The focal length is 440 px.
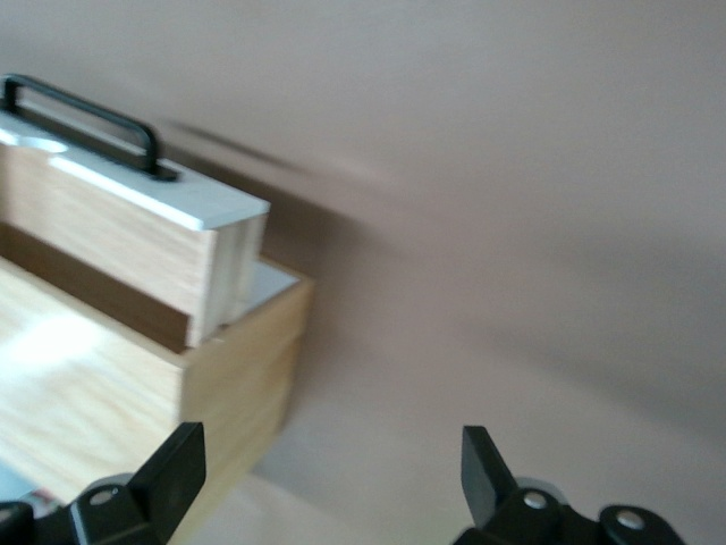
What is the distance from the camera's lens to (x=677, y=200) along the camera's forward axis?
1.090 feet

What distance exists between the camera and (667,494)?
1.350 ft

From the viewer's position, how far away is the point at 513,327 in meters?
0.41

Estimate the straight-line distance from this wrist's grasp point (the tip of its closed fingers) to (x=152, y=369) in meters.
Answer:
0.21

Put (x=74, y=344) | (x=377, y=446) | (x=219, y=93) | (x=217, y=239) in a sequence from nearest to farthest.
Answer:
(x=217, y=239), (x=74, y=344), (x=219, y=93), (x=377, y=446)

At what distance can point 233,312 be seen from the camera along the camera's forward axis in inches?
14.68

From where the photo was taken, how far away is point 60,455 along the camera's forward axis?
0.41 meters

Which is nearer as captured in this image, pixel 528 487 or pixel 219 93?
pixel 528 487

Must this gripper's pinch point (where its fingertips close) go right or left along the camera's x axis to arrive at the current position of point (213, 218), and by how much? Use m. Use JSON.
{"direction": "left", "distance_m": 0.092}

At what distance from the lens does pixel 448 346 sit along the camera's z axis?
1.473 feet

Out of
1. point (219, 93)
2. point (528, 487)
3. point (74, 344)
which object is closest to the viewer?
point (528, 487)

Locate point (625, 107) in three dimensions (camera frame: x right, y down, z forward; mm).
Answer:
(195, -125, 326)

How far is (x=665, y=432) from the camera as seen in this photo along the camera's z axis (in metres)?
0.39

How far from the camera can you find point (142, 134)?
321 mm

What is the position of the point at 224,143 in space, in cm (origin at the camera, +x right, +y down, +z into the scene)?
(-15.3, -14.1, 47.3)

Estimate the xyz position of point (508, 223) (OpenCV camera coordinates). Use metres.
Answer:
(0.126, -0.045, 0.386)

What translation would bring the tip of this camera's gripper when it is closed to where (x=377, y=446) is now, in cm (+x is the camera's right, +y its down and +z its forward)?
(2.4, 14.9, 36.6)

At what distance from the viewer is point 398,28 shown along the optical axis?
14.47 inches

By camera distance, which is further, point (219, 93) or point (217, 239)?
point (219, 93)

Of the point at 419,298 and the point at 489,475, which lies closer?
the point at 489,475

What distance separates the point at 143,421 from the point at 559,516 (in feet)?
1.10

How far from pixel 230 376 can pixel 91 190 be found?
200 mm

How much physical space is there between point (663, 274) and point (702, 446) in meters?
0.17

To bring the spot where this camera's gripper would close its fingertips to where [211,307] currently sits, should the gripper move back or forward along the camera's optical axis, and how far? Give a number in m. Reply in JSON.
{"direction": "forward", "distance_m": 0.172}

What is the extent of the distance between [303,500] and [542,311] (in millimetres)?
434

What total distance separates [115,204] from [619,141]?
1.342 ft

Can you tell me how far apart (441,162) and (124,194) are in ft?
0.84
